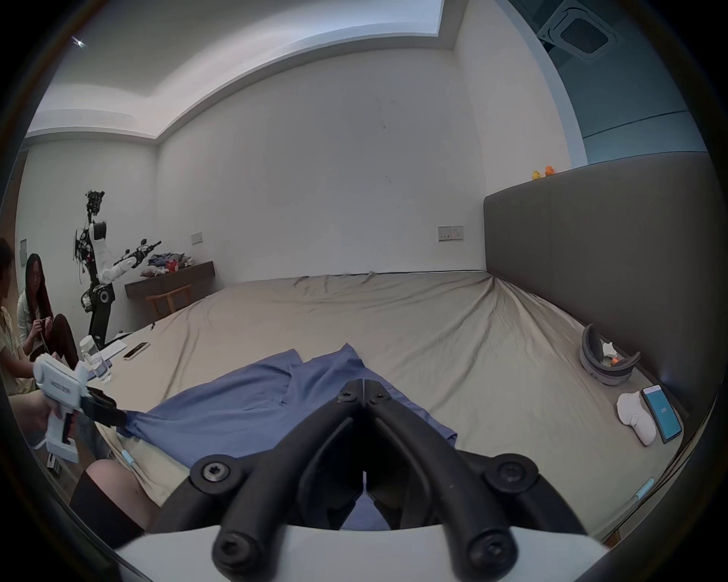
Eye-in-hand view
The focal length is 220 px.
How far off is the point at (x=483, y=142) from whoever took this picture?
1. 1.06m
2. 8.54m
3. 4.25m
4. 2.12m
1
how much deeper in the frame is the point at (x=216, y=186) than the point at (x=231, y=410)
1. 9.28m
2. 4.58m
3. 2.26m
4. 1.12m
4
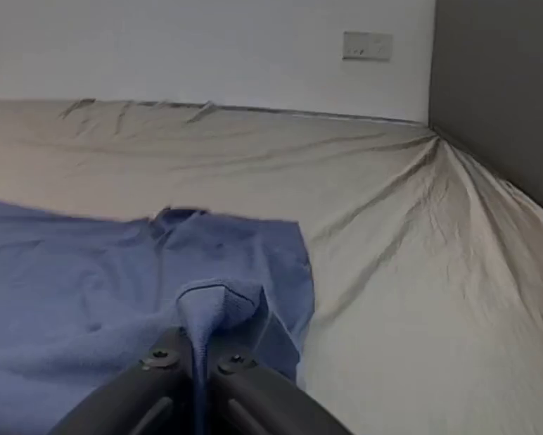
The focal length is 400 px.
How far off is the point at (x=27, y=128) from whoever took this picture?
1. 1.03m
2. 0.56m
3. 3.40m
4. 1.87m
1
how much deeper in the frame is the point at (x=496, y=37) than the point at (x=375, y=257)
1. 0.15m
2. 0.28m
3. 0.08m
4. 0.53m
2
